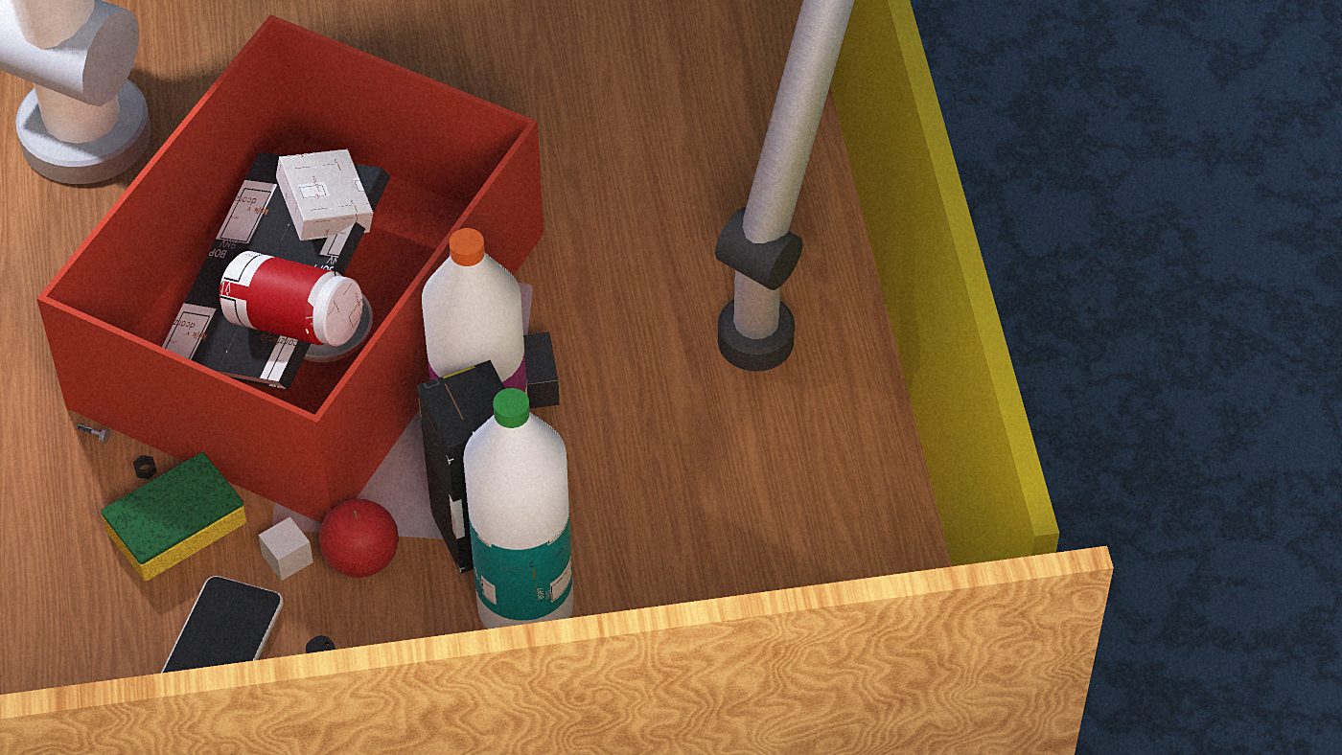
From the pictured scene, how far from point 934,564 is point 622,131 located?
605 mm

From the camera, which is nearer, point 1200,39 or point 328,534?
point 328,534

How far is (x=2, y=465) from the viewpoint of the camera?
290.7 centimetres

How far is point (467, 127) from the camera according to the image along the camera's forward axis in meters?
2.990

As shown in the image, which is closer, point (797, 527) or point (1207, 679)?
point (797, 527)

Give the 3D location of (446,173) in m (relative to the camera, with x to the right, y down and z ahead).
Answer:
(-0.224, -0.203, 3.066)

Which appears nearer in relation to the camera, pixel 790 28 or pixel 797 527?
pixel 797 527

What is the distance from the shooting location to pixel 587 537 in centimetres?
285.7

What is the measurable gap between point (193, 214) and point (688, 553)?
0.608 m

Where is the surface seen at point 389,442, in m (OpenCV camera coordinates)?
(-0.266, 0.061, 2.906)

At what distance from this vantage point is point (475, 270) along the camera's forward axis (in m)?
2.677

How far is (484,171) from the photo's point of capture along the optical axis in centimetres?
303.0

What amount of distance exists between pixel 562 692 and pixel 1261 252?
2126 millimetres

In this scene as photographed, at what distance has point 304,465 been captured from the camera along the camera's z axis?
2797 millimetres

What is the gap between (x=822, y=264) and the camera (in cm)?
305.0

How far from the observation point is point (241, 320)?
287.5cm

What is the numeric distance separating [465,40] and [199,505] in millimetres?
652
